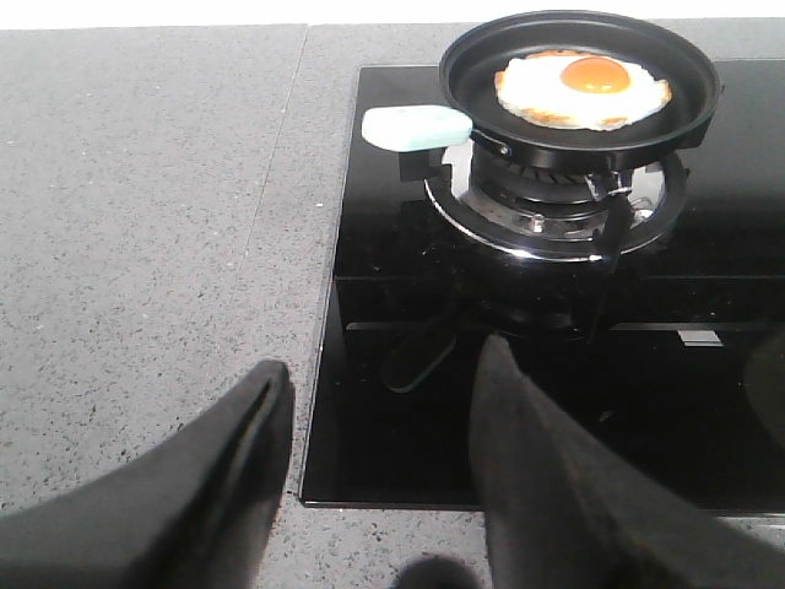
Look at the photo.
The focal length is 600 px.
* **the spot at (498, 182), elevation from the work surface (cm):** 2.9
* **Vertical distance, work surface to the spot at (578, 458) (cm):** 19.4
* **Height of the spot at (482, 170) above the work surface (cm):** 2.9
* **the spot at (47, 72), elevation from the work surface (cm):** 0.0
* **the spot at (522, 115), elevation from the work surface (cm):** 7.2
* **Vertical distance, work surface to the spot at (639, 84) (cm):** 7.6
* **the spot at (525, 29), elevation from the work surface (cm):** 8.5
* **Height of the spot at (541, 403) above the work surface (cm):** 18.5
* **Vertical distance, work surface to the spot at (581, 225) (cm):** 1.6
